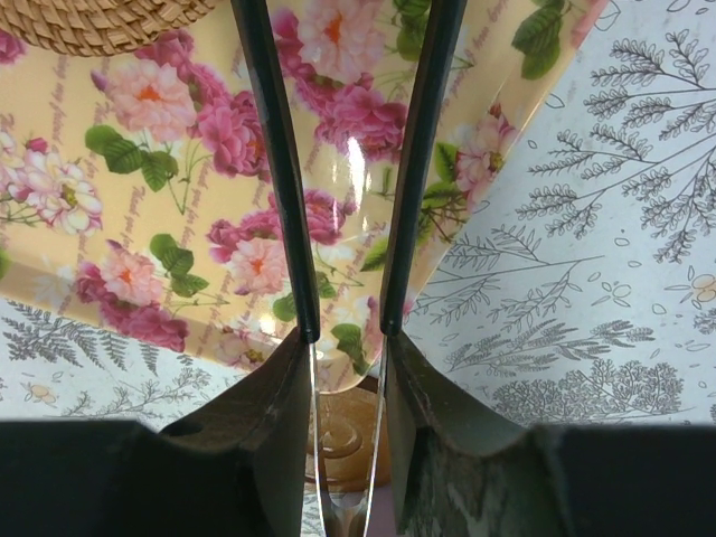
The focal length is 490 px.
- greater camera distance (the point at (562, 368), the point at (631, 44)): the point at (562, 368)
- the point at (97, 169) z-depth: 20 cm
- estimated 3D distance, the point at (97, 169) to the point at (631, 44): 21 cm
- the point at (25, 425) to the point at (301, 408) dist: 8 cm
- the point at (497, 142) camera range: 18 cm
